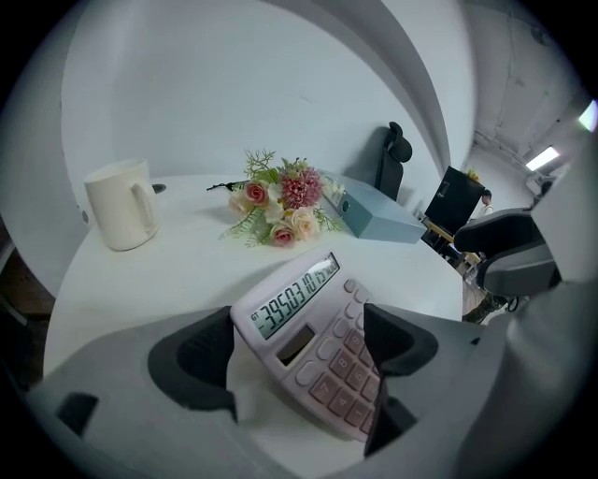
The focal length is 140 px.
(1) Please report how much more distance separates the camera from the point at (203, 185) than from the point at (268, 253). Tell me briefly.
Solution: Roughly 10.9 cm farther from the camera.
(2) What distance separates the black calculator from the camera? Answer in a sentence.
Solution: I don't see the black calculator anywhere in the frame.
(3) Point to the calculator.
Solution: (296, 299)
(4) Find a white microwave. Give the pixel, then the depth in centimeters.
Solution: I can't spot any white microwave.
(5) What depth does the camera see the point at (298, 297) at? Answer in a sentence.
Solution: It's about 10.1 cm away.
